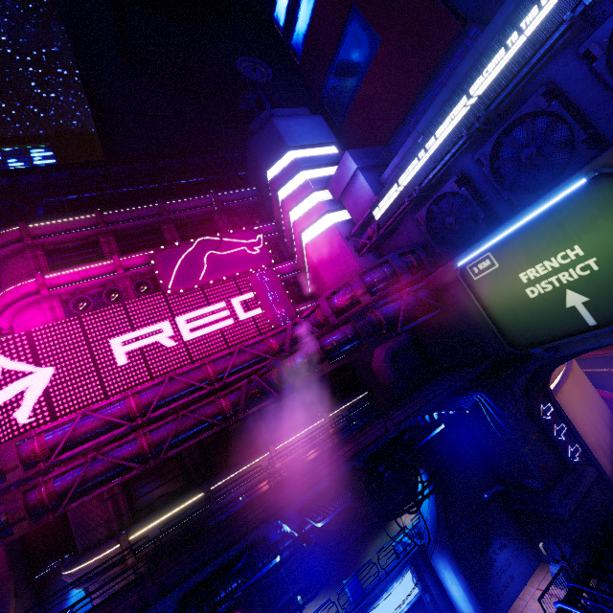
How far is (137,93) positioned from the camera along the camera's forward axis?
4809cm

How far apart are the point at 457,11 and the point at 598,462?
1279 inches

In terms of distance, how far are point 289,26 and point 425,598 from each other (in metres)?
53.5

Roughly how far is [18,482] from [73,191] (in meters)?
27.9

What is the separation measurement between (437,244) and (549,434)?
548 inches

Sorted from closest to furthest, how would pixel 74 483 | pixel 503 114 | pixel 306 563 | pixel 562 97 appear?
1. pixel 562 97
2. pixel 503 114
3. pixel 74 483
4. pixel 306 563

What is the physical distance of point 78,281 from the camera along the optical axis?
77.5 ft

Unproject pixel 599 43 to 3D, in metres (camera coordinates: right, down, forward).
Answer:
(11.43, -10.27, 11.98)

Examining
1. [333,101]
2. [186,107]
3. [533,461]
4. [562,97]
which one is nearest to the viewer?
[562,97]

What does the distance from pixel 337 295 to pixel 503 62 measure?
14166 mm

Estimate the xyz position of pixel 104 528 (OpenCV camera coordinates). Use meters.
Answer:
(-12.63, 13.89, 19.20)

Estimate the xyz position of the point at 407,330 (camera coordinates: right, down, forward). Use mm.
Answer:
(7598, 1837, 23047)

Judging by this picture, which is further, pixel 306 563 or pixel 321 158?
pixel 321 158

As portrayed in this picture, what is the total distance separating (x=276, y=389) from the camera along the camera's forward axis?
20.7 meters

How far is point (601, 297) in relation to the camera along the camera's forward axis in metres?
12.3

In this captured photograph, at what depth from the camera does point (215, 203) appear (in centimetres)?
3012

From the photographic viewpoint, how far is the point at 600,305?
12438 mm

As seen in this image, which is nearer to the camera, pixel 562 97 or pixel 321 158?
pixel 562 97

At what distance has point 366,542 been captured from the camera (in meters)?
22.6

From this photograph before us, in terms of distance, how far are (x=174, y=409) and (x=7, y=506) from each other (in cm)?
907

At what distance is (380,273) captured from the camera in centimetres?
2002

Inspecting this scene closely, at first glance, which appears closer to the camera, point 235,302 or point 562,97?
point 562,97

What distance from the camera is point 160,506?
800 inches
